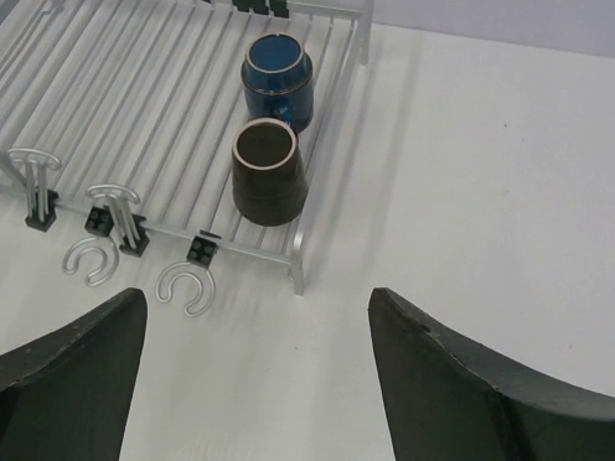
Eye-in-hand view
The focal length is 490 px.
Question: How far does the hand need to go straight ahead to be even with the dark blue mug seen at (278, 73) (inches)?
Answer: 11.1 inches

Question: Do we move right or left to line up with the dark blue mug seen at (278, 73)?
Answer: right

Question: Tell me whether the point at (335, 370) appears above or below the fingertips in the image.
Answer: below

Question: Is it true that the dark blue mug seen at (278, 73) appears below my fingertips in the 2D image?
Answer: no

